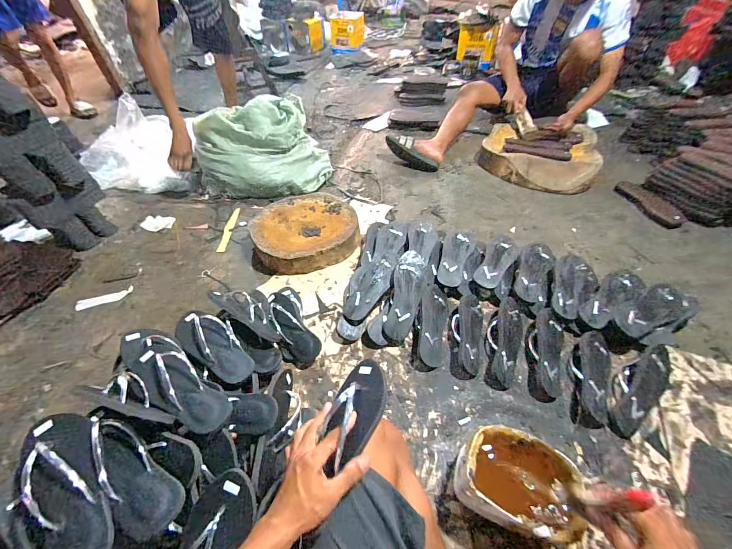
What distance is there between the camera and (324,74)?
2.31 meters

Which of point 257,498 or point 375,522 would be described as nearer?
point 375,522

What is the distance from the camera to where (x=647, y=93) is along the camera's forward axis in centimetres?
156.6

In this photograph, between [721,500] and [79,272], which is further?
[79,272]

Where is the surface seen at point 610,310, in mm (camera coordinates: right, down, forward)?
(628, 93, 820)

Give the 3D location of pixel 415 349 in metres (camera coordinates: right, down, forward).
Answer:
(0.130, 0.197, 0.839)

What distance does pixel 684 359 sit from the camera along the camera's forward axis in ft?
2.59

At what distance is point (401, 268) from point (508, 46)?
1404 millimetres

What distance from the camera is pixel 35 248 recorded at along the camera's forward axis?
3.690ft

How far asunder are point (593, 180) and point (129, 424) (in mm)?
1532

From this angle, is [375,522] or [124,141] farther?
[124,141]

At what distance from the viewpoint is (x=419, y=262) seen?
0.88 meters

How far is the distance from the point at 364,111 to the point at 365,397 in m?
1.78

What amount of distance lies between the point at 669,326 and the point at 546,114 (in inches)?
41.79

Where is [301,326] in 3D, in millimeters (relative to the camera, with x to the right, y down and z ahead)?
(-171, 138, 840)

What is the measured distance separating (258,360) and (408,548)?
0.47 m

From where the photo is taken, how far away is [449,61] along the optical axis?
2.12 metres

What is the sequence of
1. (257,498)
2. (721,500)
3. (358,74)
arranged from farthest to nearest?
(358,74) → (721,500) → (257,498)

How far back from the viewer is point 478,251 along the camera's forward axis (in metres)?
1.01

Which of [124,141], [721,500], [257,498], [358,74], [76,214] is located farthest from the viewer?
[358,74]

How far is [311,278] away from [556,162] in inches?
41.03

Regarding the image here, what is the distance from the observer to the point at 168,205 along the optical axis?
1.34 metres

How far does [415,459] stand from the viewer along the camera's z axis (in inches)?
26.58
